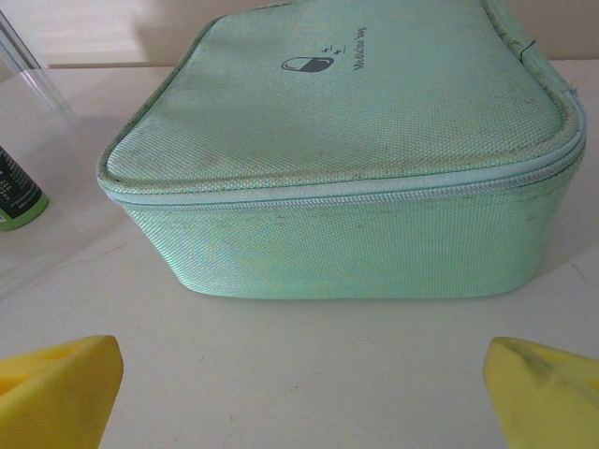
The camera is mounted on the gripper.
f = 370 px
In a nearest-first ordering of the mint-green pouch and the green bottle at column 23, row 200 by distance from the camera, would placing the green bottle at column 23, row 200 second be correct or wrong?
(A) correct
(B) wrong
(A)
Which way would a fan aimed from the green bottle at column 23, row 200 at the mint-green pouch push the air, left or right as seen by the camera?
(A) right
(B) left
(A)
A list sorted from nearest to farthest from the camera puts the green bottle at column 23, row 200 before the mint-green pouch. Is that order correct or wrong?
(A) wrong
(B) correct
(A)
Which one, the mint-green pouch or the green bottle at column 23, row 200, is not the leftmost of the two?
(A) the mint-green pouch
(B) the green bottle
(A)
